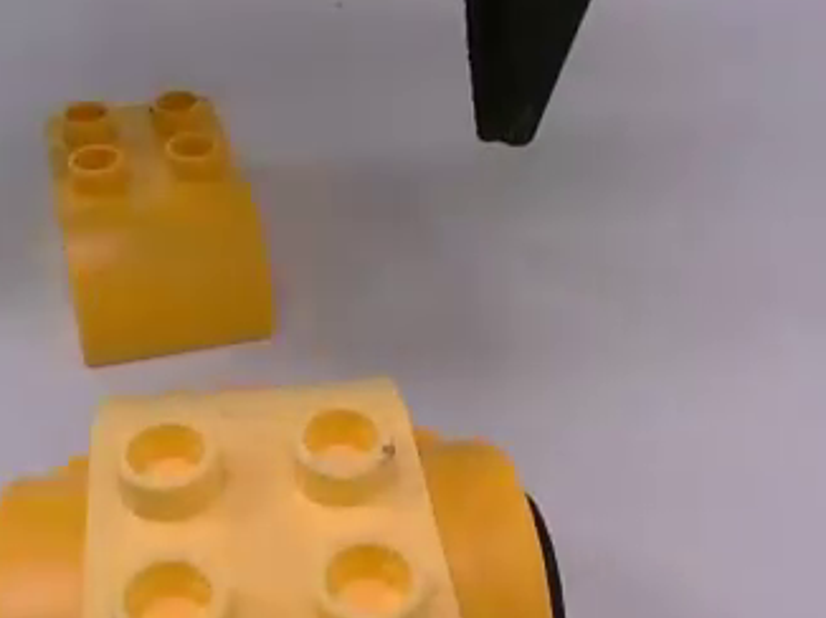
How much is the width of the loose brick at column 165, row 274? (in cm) About 3.1 cm, judging by the image.
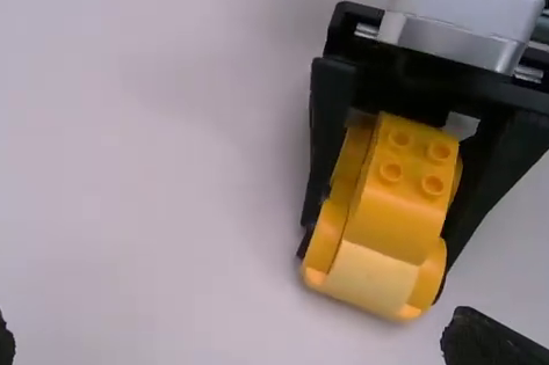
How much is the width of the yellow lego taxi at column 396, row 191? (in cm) About 4.9 cm, judging by the image.
